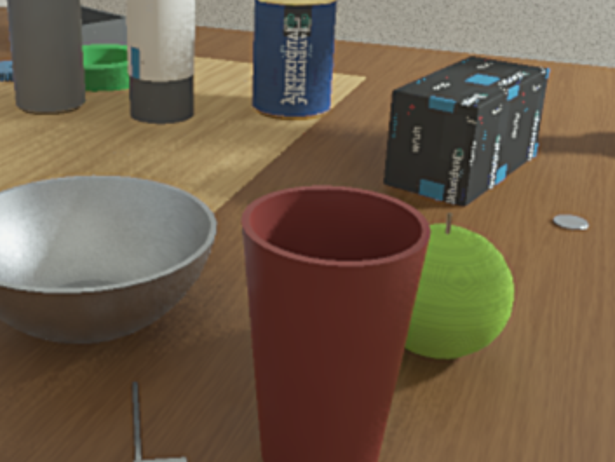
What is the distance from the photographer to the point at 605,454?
0.375 meters

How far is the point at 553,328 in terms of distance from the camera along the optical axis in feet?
1.521

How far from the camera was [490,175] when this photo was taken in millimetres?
626

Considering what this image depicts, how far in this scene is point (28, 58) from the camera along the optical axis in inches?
28.30

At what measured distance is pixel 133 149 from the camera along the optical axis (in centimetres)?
67.6

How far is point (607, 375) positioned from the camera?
0.428 meters

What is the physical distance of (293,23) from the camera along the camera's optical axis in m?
0.719

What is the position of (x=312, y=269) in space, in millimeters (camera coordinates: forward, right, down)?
(284, 1, 13)

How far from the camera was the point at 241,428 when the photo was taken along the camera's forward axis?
1.215 ft

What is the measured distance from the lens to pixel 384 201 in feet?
1.103
